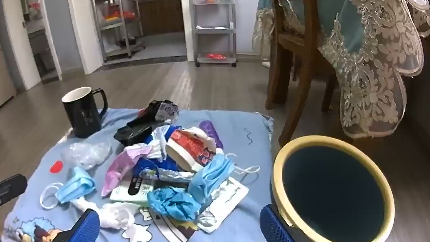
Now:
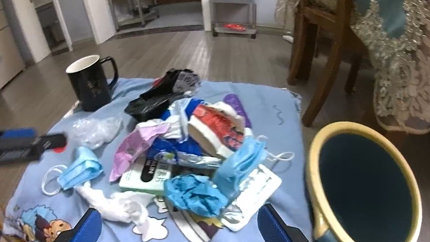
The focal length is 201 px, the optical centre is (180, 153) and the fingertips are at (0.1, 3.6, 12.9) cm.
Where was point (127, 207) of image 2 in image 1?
[117, 215]
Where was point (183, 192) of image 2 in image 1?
[164, 201]
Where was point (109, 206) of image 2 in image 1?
[101, 215]
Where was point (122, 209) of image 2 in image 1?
[113, 217]
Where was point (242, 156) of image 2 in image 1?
[210, 168]
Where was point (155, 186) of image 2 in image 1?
[140, 198]
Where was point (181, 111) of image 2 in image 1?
[161, 136]
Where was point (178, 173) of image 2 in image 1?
[159, 187]
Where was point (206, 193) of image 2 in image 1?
[181, 200]
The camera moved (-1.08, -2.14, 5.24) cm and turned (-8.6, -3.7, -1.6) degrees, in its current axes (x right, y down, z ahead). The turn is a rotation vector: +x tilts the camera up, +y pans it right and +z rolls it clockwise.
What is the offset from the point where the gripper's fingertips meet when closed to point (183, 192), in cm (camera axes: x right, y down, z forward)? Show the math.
Same point in image 1: (164, 201)
Lens distortion: small
With the camera's turn undone = (164, 201) rotated by (8.6, 3.7, 1.6) degrees = (176, 170)
Parallax in y = 170 - 192 = -22 px
Pixels from centre = 170 - 153 = 17 px
Depth = (focal length * move down - pixels from centre * move ahead) / parallax = (201 * (-2.14) - 17 * 5.24) / (-22) = (-430.14 - 89.08) / (-22) = -519.22 / (-22) = 23.6 cm
Right of the camera = (x - centre x) * depth / focal length = (183 - 180) * 23.6 / 201 = 0.4 cm
Down from the camera = (y - centre y) * depth / focal length = (192 - 153) * 23.6 / 201 = 4.6 cm
Offset = (right, down, depth) - fingertips = (0.4, 4.6, 23.6) - (0.1, 3.6, 12.9) = (0.3, 1.0, 10.7) cm
Between the fingers? no
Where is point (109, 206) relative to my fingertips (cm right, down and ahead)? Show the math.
Same point in image 1: (101, 215)
Lens distortion: too large to triangulate
Depth by eye ~ 23.6 cm
Right of the camera ~ -9.1 cm
Down from the camera ~ 6.7 cm
Offset = (right, down, depth) - fingertips = (-9.1, 6.7, 23.6) - (0.1, 3.6, 12.9) = (-9.2, 3.1, 10.7) cm
Between the fingers? no
